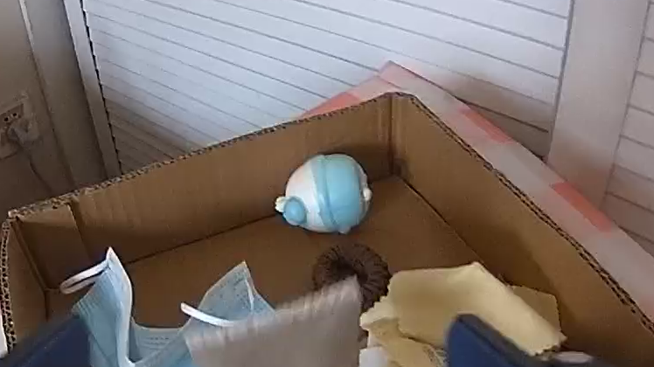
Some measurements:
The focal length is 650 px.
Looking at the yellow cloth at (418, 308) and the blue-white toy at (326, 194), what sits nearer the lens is the yellow cloth.
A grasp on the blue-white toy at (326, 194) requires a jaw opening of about 0.05 meters.
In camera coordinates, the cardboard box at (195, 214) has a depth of 0.39 meters.
